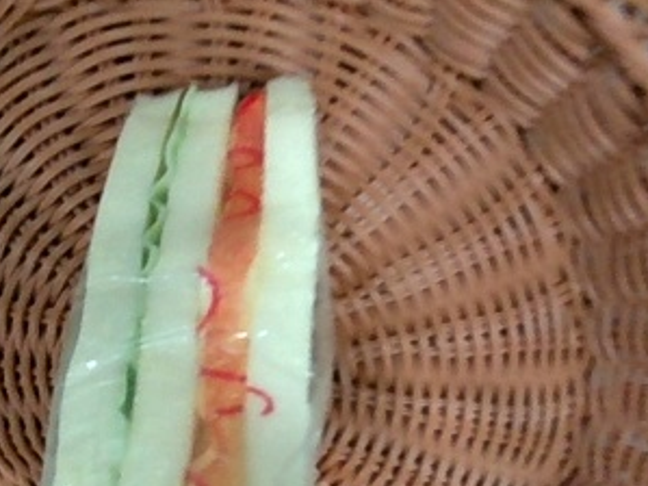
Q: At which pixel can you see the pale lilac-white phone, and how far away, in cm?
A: Pale lilac-white phone not visible.
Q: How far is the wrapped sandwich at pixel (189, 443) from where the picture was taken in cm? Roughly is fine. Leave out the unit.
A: 15
